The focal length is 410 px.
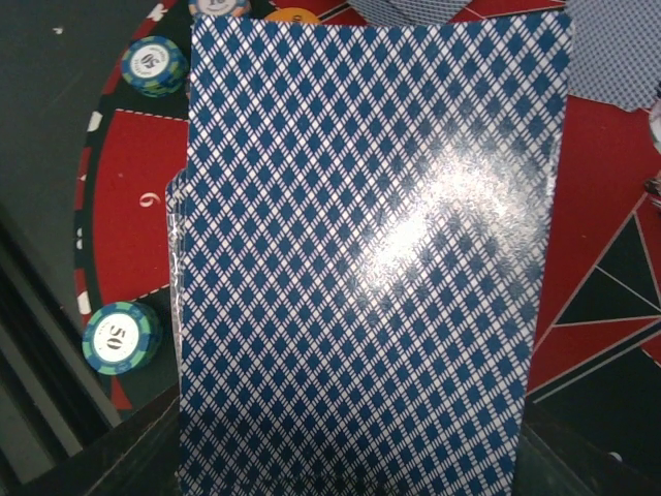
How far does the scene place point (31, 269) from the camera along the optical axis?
262 millimetres

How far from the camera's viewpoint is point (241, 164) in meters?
0.07

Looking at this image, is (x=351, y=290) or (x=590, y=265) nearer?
(x=351, y=290)

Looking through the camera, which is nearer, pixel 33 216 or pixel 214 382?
pixel 214 382

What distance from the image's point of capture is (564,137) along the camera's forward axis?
24.3cm

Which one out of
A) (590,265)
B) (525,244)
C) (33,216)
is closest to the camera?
(525,244)

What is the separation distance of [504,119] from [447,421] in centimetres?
4.8

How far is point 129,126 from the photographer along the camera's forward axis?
0.908 feet

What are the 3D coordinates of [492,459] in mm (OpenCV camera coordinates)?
(27, 34, 64)

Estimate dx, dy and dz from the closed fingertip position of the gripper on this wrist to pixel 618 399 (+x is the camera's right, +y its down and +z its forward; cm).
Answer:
(14.8, 4.4, 11.1)

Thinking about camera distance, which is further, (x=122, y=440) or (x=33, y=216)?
(x=33, y=216)

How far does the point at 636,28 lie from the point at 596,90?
4.9 cm

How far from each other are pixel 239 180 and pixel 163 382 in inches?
8.00

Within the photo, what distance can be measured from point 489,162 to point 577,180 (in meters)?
0.21

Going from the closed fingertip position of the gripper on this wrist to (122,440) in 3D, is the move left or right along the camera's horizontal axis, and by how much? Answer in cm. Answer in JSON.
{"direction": "left", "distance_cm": 3.4}

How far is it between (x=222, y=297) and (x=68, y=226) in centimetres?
24.9

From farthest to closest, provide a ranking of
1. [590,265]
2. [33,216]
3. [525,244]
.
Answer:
[33,216]
[590,265]
[525,244]

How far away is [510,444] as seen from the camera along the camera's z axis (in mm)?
64

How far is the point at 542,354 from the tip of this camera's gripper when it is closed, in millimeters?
167

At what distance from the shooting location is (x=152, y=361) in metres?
0.24

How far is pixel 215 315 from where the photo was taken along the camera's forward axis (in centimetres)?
7.0

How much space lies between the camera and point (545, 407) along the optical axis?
0.21 m

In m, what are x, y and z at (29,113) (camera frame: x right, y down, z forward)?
(-0.216, -0.099, 0.291)

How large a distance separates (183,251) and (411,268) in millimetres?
39

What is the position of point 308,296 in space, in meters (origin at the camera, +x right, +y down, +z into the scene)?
(-0.003, 0.008, 0.068)

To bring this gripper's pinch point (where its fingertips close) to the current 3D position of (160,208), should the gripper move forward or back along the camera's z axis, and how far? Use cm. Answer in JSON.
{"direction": "forward", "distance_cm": 16.4}

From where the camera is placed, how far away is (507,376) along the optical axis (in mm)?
63
